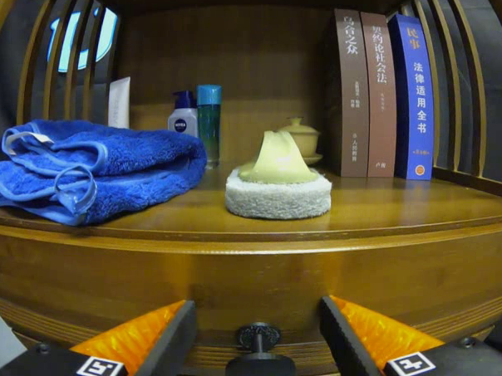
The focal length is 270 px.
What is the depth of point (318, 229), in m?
0.14
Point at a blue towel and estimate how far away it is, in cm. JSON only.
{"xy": [89, 172], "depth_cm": 13.2}
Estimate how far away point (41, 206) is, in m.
0.14
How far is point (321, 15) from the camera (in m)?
0.41
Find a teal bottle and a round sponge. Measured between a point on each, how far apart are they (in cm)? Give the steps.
Teal bottle: pixel (207, 95), depth ≈ 36.5 cm
Round sponge: pixel (259, 201), depth ≈ 16.6 cm
Gap across the image ≈ 18.5 cm
Depth gap = 36.5 - 16.6 = 19.9 cm
Straight-line distance = sqrt(gap across the image^2 + depth gap^2) = sqrt(18.5^2 + 19.9^2) = 27.2 cm
